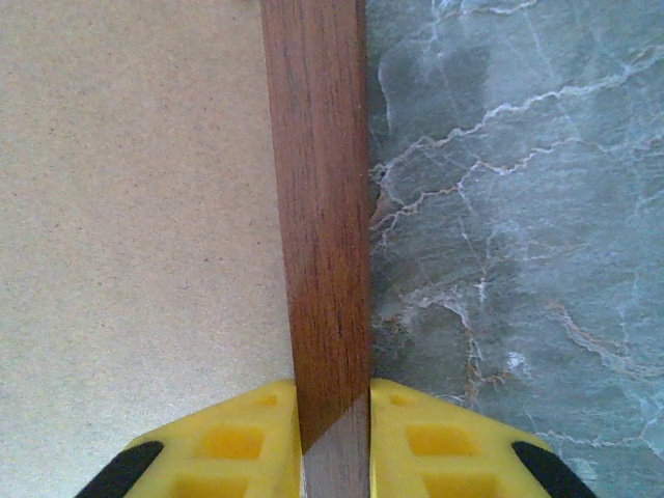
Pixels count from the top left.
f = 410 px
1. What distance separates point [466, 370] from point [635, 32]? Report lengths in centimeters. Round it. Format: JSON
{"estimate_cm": 7}
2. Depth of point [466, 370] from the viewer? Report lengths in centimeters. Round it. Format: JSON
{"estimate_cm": 9}
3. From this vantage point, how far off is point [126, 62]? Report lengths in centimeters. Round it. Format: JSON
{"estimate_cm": 8}
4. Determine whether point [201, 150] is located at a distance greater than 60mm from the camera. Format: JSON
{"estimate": true}
